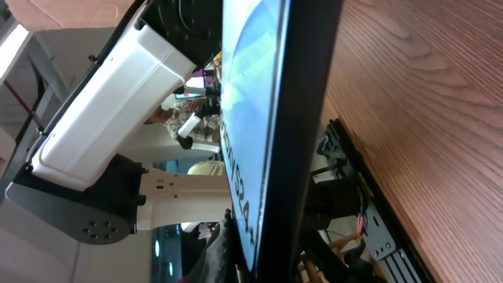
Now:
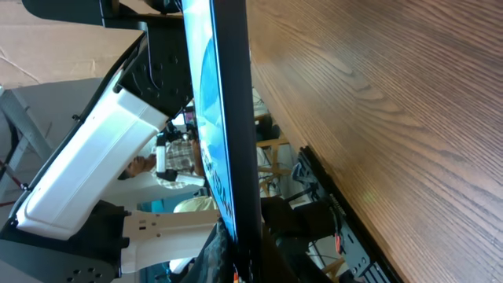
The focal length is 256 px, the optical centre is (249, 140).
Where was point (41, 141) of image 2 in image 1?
[65, 92]
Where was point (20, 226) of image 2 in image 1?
[35, 171]
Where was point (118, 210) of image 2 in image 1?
[135, 166]
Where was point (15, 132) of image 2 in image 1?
[41, 81]
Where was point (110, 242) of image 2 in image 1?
[126, 198]
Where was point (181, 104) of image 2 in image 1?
[212, 50]
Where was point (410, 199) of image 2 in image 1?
[458, 187]
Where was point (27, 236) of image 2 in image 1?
[42, 182]
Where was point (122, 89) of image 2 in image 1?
[146, 25]
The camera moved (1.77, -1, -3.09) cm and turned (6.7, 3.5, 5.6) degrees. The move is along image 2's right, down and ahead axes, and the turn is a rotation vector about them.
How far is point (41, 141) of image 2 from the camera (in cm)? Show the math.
Match in image 1: (65, 92)
Lens distortion: small
Corrected for the turn = (65, 92) rotated by (-6.7, -3.5, -5.6) degrees = (40, 140)
Shift in x = 40 - 41 = -1 px, too small to triangulate
Estimated depth ≈ 341.8 cm
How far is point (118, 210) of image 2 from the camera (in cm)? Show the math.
Match in image 1: (135, 166)
Lens distortion: small
Corrected for the turn = (135, 166) rotated by (-6.7, -3.5, -5.6) degrees = (118, 210)
Shift in x = 118 - 118 = 0 px, too small to triangulate
Estimated depth ≈ 34.3 cm
